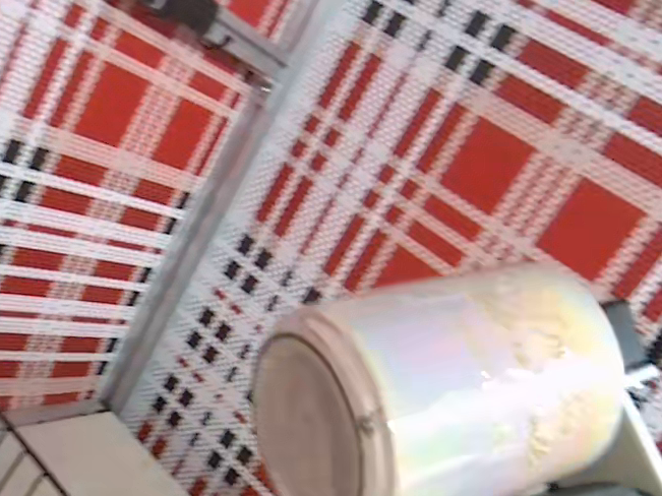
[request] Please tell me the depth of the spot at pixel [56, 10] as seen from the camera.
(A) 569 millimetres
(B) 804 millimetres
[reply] A
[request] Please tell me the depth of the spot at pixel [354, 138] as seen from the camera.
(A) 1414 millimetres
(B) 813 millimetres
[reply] B
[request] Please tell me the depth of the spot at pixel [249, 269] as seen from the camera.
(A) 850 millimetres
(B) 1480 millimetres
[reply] A
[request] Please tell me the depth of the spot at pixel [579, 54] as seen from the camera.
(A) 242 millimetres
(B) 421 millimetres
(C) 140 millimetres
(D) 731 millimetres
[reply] D
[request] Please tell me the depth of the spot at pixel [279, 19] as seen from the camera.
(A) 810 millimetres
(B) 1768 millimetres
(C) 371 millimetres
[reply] A
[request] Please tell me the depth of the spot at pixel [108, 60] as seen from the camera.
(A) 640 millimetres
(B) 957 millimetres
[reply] A
